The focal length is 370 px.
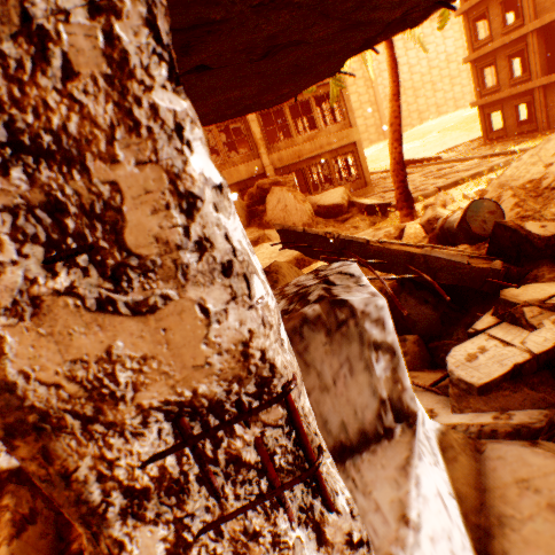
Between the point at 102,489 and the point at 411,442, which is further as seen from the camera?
the point at 411,442

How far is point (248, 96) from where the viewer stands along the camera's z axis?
408 cm

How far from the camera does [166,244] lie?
67 cm

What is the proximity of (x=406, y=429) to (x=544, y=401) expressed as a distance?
144 cm

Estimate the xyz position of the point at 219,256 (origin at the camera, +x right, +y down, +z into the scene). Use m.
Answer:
(-0.11, -0.04, 0.72)

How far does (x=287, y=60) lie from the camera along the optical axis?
319cm

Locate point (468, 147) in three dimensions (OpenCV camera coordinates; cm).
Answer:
(1589, -1080, 2971)

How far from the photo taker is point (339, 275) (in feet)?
6.54

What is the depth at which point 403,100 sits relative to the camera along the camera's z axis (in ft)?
215

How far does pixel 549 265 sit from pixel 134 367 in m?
4.90

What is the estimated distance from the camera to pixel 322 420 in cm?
165

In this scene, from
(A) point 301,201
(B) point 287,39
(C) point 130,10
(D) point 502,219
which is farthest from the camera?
(A) point 301,201

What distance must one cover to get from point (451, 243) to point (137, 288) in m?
5.54

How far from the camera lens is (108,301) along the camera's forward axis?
0.66 metres

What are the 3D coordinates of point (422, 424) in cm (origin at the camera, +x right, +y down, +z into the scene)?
(68, 68, 167)

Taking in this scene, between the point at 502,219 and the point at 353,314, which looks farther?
the point at 502,219

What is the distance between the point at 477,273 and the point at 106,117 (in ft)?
13.1

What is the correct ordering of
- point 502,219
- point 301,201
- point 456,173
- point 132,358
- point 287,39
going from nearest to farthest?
point 132,358 < point 287,39 < point 502,219 < point 301,201 < point 456,173

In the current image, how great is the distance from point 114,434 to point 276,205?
12715 mm

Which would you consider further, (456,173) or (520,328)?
(456,173)

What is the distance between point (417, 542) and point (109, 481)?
106cm

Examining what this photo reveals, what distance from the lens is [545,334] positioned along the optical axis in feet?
9.25

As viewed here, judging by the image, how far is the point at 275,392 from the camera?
2.73ft
